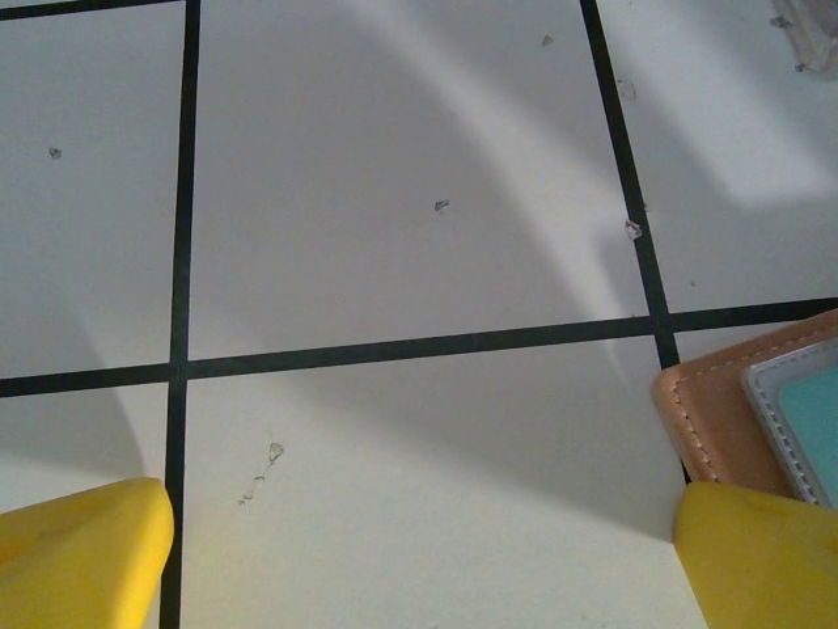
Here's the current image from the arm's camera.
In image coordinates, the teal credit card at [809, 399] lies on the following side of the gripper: right.
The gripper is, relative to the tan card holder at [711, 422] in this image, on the left.
